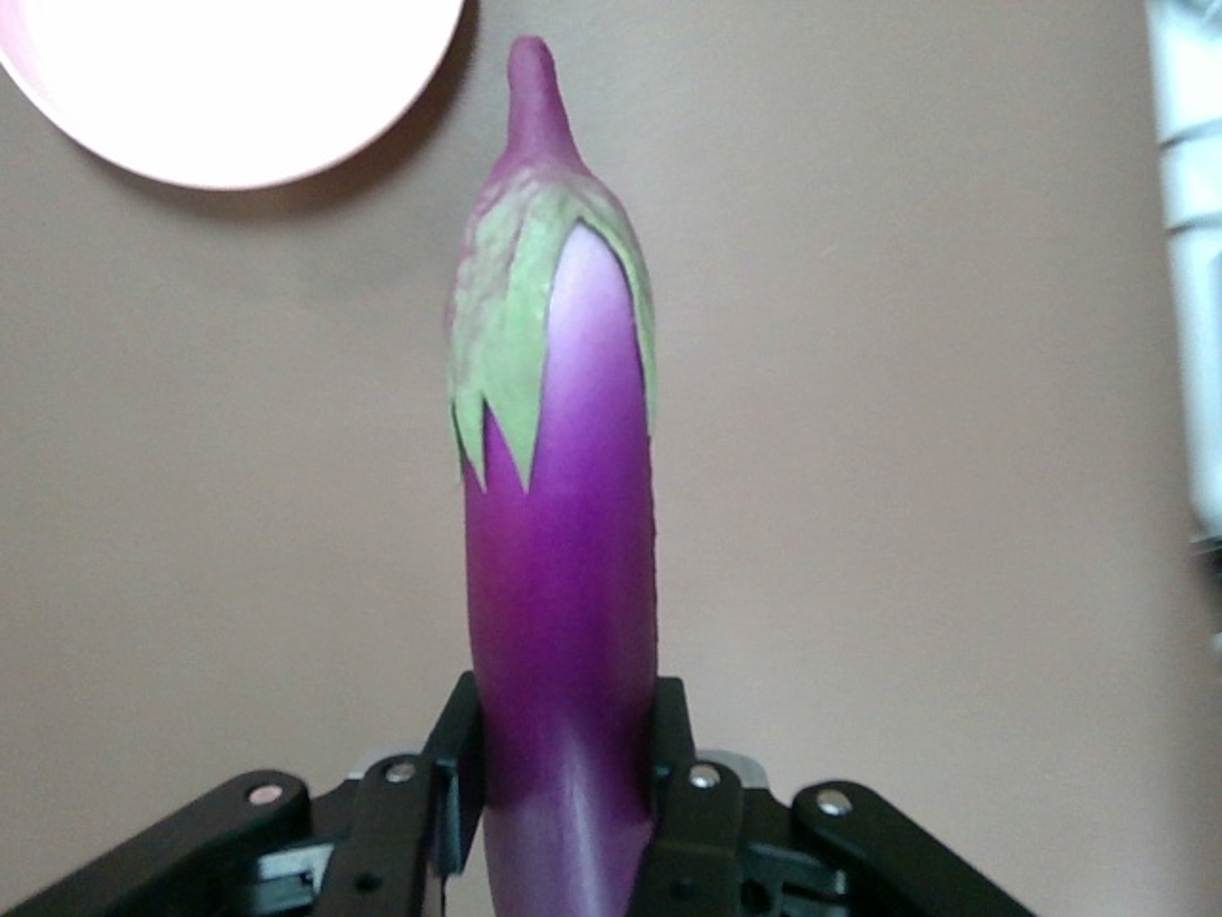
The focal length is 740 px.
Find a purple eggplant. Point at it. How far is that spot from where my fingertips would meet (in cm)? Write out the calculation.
Where the fingertips would meet: at (570, 746), depth ≈ 16.4 cm
Purple eggplant: at (548, 310), depth ≈ 12.4 cm
Ahead = object depth - fingertip depth = 12.4 - 16.4 = -4.0 cm
Right of the fingertips ≈ -0.1 cm
Down from the fingertips ≈ -8.8 cm
Straight-line distance = sqrt(ahead^2 + right^2 + down^2) = sqrt((-4.0)^2 + (-0.1)^2 + (-8.8)^2) = 9.7 cm
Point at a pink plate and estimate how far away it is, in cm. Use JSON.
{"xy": [201, 94], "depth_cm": 30.7}
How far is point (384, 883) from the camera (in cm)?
8.5
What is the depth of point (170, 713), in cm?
32.6
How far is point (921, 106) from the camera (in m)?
0.325
